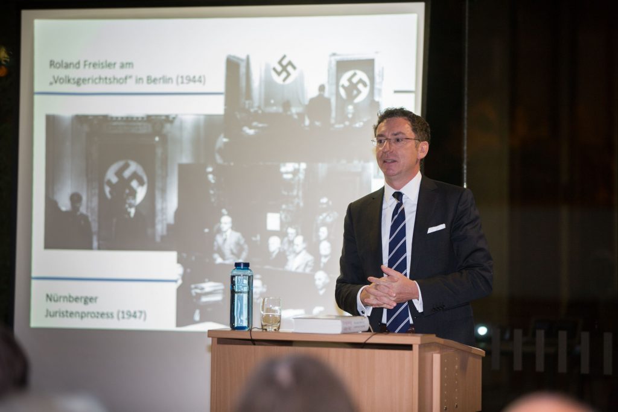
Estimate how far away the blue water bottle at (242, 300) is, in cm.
584.4
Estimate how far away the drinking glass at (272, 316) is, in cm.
571.2
